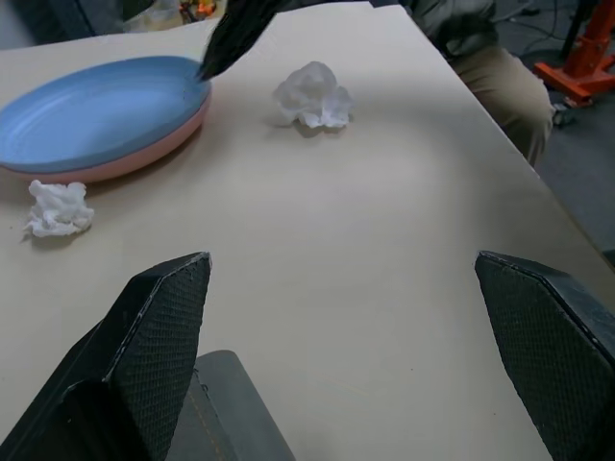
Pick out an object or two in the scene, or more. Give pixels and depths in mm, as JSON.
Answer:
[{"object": "grey hard-shell case", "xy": [235, 409], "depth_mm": 140}]

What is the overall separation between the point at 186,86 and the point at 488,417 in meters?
0.361

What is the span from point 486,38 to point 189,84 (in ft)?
2.849

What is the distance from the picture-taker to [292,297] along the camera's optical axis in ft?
0.666

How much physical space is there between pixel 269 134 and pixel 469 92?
7.24 inches

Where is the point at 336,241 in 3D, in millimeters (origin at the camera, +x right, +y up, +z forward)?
(17, -5, 227)

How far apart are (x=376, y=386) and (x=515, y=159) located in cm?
19.7

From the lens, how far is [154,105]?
0.363m

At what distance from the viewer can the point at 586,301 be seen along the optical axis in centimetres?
6.8

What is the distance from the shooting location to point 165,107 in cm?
35.7

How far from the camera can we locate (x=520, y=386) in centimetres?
8.1

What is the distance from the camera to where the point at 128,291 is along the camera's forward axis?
0.230ft

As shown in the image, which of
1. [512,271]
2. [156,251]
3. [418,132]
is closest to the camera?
[512,271]

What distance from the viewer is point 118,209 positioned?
0.269 metres

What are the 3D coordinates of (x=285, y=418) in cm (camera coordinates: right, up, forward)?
(-0.9, -7.9, 16.0)

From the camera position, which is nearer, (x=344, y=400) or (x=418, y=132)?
(x=344, y=400)

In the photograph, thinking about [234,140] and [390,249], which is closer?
[390,249]

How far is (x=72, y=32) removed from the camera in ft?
2.924
